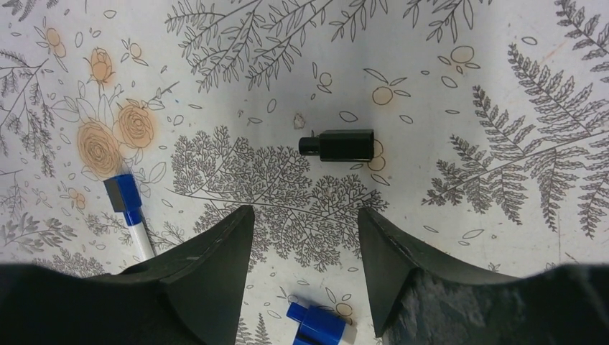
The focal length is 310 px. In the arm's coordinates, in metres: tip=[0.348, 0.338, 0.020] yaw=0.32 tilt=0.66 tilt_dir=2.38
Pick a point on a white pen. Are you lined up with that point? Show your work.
White pen: at (121, 188)
Going straight down, the gripper lands at: (315, 203)
Gap right in the picture ≈ -0.125 m
Gap up in the picture ≈ -0.003 m
Picture right, in the arm's axes = (cos(yaw), sin(yaw)) = (cos(0.32), sin(0.32)) = (0.949, 0.315)
Picture up, in the arm's axes = (-sin(yaw), cos(yaw)) = (-0.315, 0.949)
Move = gap right · picture right + gap up · picture up = -0.125 · (0.949, 0.315) + (-0.003) · (-0.315, 0.949) = (-0.118, -0.042) m
Goal = tip + move = (0.348, 0.338) + (-0.118, -0.042) = (0.230, 0.296) m
Distance to move = √((-0.118)² + (-0.042)²) = 0.125 m
Lined up (within 0.02 m)? 0.125 ≥ 0.02, so no
